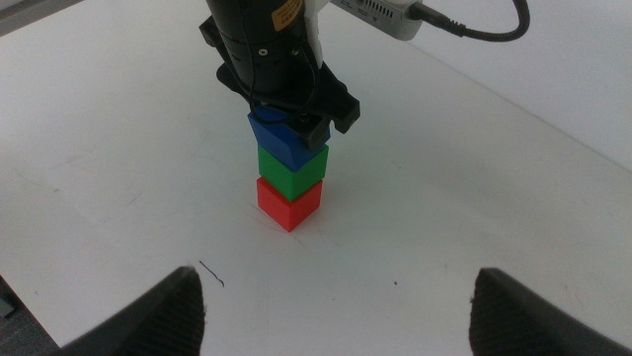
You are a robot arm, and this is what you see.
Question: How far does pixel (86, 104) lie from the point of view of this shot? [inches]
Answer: 22.6 inches

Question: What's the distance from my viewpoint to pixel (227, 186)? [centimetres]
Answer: 52.0 centimetres

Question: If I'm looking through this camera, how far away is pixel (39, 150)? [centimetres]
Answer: 53.0 centimetres

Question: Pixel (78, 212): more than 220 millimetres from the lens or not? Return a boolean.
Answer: True

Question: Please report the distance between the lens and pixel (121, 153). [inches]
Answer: 21.1 inches

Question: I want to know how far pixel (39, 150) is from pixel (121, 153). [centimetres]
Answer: 9.4 centimetres

